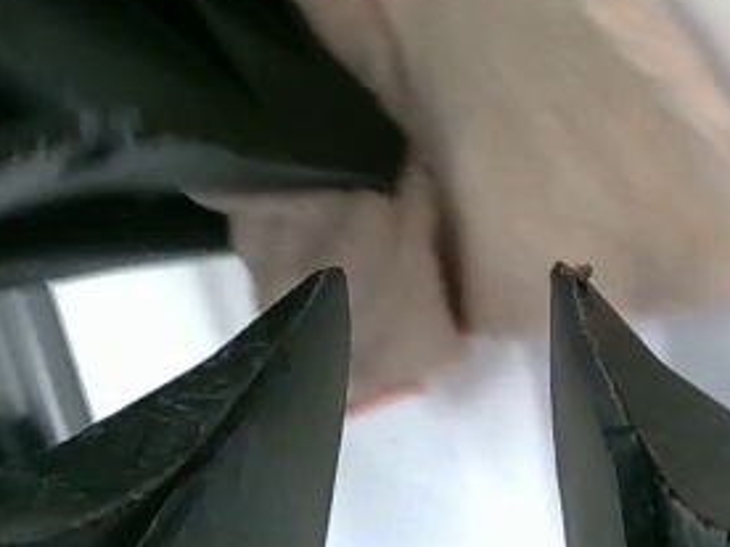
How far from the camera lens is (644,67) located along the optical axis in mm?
157

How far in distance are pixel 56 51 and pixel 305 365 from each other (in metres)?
0.05

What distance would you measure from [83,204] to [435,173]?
2.44 inches

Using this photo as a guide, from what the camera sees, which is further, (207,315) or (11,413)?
(11,413)

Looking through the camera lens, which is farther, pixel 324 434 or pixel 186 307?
pixel 186 307

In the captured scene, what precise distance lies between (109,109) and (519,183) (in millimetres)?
76

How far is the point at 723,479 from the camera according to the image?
0.251ft

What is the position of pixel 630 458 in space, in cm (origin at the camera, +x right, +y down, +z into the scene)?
(2.1, 1.5, 8.3)

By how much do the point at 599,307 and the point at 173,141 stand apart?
6.2 centimetres

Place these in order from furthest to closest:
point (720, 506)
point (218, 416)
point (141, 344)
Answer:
point (141, 344), point (218, 416), point (720, 506)

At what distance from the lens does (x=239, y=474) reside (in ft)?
0.30

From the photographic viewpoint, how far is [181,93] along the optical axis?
153mm

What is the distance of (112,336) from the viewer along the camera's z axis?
1.007 ft

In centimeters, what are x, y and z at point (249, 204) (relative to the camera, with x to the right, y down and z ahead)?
(-2.0, -1.3, 18.9)

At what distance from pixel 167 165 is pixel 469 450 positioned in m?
0.11

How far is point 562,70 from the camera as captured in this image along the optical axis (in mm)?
168

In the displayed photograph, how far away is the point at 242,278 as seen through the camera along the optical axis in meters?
0.26

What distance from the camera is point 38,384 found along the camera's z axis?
13.48 inches

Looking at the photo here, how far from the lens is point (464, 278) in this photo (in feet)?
0.64

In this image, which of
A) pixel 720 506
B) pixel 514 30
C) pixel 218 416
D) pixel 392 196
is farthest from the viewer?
pixel 392 196

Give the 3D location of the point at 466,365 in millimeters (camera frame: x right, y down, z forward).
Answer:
(22, 19, 220)

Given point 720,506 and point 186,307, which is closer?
point 720,506

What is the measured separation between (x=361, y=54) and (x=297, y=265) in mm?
42
